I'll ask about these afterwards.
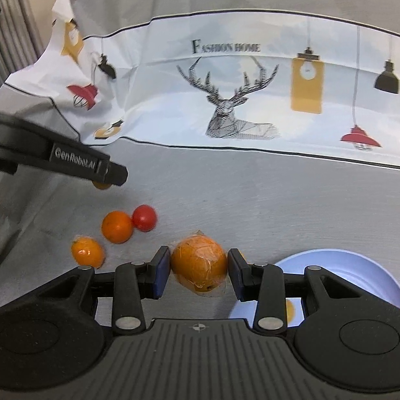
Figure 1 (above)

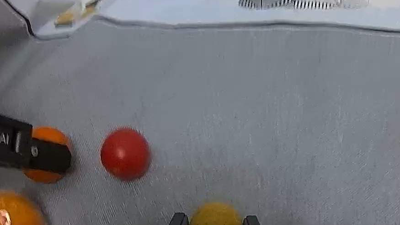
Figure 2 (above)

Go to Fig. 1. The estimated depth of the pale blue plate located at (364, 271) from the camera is 0.199 m.
